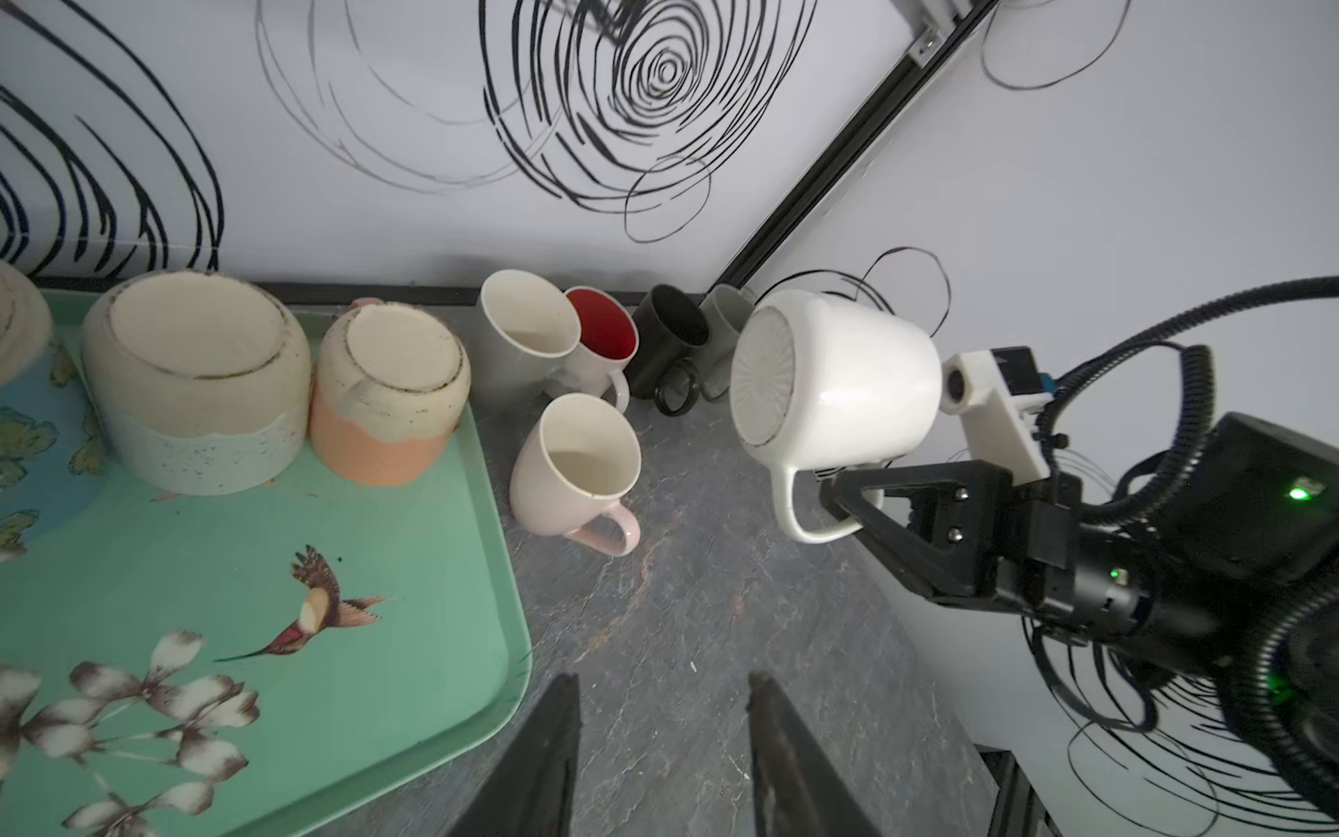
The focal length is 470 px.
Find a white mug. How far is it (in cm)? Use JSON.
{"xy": [834, 370], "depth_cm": 22.1}
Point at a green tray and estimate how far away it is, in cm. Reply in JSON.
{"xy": [392, 692], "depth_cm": 28.4}
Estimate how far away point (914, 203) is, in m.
0.592
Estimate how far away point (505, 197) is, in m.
0.445
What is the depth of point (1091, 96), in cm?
47.0
